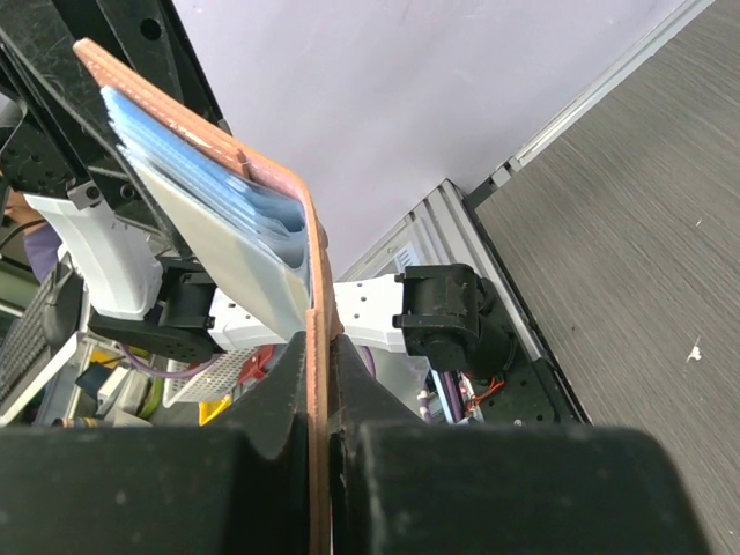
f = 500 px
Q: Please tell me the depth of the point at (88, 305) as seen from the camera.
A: Approx. 56.5 cm.
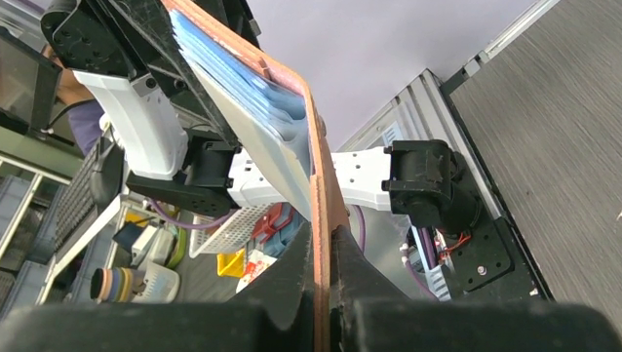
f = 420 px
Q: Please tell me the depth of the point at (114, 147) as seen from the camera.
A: Approx. 64.7 cm.
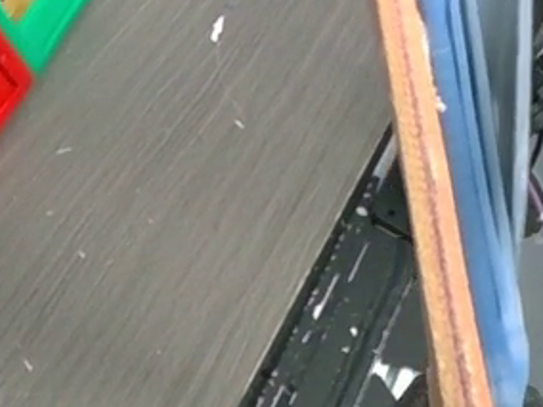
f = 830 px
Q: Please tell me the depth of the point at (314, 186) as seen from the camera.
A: Approx. 63.4 cm.
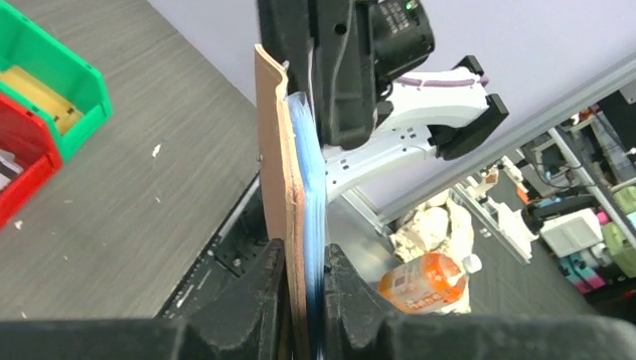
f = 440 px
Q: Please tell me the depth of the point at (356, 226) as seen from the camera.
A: Approx. 94.4 cm.
